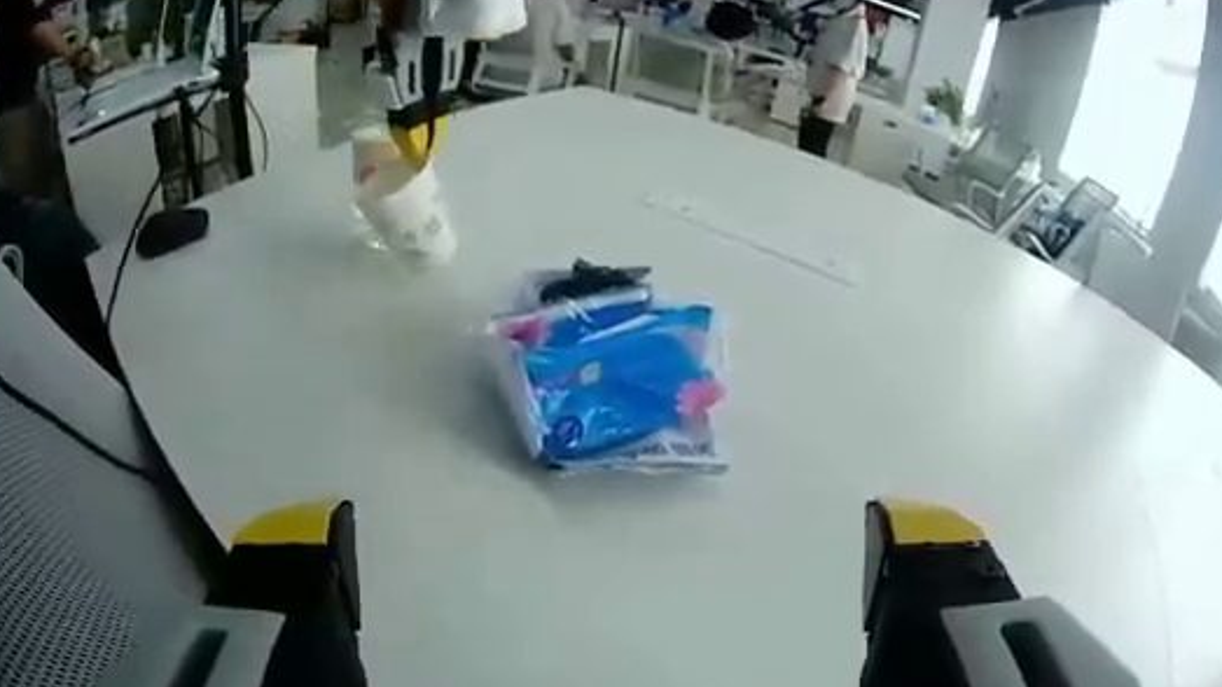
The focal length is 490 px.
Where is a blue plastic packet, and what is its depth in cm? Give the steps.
Pixel: (611, 384)
Opposite edges: (496, 373), (718, 373)
Apparent size = 718 - 496 = 222 px
Real size ≈ 14.1 cm
Distance = focal length × real size / apparent size = 490 × 14.1 / 222 = 31.1 cm
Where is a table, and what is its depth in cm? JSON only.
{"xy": [956, 375], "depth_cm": 41.3}
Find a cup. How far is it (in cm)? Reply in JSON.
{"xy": [405, 218], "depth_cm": 36.6}
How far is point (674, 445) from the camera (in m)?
0.282
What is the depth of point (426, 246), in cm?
39.1
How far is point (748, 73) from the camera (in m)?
2.762
